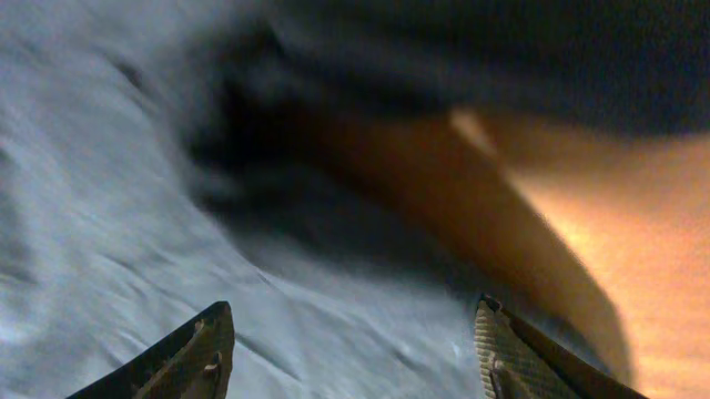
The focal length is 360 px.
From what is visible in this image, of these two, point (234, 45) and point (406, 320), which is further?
point (406, 320)

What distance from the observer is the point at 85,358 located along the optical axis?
21.5cm

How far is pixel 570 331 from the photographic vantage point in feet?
0.431

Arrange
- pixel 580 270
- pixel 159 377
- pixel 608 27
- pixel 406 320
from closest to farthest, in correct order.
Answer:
1. pixel 159 377
2. pixel 608 27
3. pixel 580 270
4. pixel 406 320

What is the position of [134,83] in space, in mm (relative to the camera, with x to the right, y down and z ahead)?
(-86, -45, 142)

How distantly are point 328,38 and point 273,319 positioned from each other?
0.400 feet

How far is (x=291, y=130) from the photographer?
5.20 inches

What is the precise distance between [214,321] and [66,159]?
137mm

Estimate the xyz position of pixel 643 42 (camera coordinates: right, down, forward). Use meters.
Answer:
(0.080, -0.043, 0.098)

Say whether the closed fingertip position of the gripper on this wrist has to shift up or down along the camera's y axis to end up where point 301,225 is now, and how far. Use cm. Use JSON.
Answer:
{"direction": "up", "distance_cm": 2.4}

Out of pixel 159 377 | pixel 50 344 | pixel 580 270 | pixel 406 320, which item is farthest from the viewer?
pixel 50 344

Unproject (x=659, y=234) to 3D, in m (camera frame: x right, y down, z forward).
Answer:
(0.098, 0.012, 0.113)

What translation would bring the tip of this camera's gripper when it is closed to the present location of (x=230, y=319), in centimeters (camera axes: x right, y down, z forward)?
(-3.2, -0.3, 0.0)

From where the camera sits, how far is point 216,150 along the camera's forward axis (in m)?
0.143

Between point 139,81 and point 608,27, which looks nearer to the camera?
point 608,27

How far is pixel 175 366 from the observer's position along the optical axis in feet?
0.219

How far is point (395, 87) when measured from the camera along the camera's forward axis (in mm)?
118

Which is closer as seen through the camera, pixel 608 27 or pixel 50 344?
pixel 608 27

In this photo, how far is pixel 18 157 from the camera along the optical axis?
172 mm

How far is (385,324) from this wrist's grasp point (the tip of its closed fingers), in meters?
0.061

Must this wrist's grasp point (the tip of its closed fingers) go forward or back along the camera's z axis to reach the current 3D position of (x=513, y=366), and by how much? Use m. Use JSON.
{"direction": "back", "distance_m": 0.025}

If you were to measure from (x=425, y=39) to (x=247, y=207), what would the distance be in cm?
9.2

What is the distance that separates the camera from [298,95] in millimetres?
127

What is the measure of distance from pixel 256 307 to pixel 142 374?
10.8cm

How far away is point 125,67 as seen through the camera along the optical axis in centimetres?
14.0

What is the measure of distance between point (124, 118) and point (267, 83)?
0.223 ft

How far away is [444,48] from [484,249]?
70 mm
